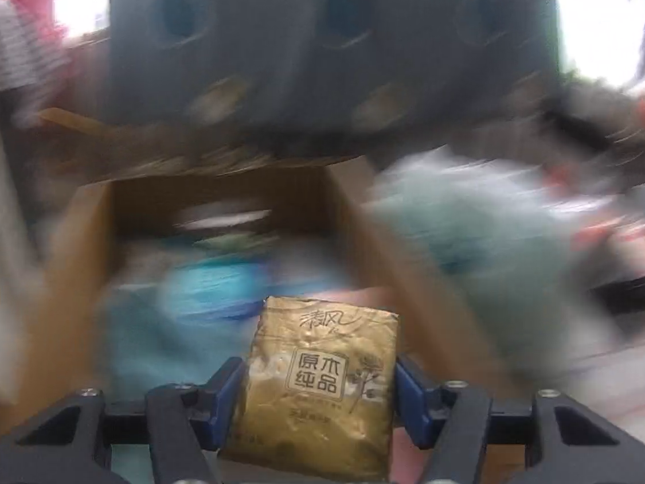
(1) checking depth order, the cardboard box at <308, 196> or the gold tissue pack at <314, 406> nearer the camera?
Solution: the gold tissue pack
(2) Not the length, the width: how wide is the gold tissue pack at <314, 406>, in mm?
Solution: 44 mm
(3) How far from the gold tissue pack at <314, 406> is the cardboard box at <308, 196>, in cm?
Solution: 34.8 cm
